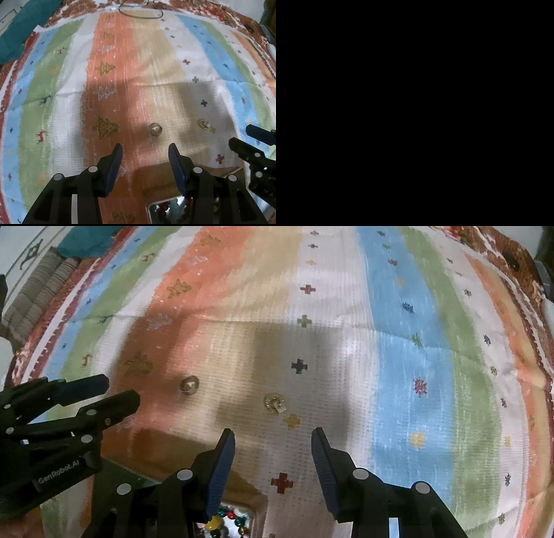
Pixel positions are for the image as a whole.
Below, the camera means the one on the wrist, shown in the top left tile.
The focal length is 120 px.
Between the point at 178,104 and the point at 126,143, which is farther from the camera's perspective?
the point at 178,104

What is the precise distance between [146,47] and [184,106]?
6.93 inches

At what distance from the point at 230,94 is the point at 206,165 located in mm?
182

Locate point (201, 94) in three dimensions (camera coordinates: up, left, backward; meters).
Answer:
(0.039, -0.132, -0.229)

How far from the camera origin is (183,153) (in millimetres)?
182

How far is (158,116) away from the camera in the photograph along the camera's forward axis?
207mm

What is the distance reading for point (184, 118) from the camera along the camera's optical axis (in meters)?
0.208

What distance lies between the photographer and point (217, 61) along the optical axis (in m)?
0.279

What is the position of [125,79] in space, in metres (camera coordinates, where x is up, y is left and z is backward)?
(0.064, 0.024, -0.235)

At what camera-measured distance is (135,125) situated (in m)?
0.197

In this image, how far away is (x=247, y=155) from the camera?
0.085 meters

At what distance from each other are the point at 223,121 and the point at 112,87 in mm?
230

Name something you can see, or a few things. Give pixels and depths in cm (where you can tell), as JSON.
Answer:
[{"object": "teal cushion", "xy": [23, 31]}, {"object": "black cable", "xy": [142, 17]}, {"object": "shiny metal tray", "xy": [150, 214], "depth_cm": 9.4}, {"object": "ring", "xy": [155, 128]}, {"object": "striped cloth", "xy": [162, 69], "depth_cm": 25.1}, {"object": "gold trinket", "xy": [203, 123], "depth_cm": 20.4}]

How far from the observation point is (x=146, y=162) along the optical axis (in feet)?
0.570

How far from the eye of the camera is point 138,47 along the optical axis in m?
0.278

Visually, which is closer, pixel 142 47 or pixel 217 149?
pixel 217 149

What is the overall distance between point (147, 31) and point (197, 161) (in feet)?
1.189

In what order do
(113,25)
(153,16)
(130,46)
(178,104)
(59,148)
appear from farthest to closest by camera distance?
(153,16) > (113,25) > (130,46) > (178,104) > (59,148)
